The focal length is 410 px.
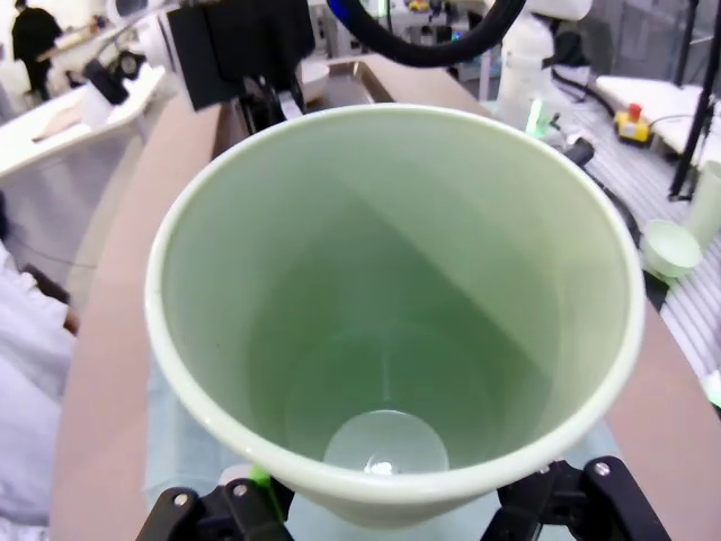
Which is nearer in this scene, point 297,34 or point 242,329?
point 242,329

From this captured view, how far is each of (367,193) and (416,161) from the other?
1.8 cm

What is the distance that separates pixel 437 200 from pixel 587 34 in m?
3.977

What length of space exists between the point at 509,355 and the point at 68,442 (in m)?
0.375

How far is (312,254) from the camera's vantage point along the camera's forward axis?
13.0 cm

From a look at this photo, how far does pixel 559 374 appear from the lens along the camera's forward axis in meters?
0.097

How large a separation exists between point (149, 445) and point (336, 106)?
584mm

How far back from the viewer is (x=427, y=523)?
0.234 m

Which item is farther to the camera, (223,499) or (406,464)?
(406,464)

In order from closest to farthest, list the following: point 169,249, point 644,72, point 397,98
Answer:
point 169,249 < point 397,98 < point 644,72

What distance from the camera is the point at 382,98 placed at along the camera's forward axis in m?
0.639

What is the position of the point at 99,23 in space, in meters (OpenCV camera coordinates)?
(-2.717, -2.652, 3.040)

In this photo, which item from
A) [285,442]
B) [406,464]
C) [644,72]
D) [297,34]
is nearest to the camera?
[285,442]

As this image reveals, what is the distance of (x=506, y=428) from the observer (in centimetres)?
12.3

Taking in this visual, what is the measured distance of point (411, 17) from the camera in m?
1.868

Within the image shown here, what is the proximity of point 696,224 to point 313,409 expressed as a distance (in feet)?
2.405

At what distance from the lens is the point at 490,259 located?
12.3 centimetres

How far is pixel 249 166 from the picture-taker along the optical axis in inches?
3.96

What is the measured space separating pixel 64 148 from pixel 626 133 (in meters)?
1.407

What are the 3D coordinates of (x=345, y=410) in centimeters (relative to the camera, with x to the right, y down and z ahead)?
(-0.7, 6.1, 17.9)

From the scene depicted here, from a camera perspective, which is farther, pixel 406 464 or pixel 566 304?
pixel 406 464

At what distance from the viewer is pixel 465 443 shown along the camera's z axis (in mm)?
156

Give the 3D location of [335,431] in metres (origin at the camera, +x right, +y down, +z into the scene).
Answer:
(-0.011, 0.070, 0.178)
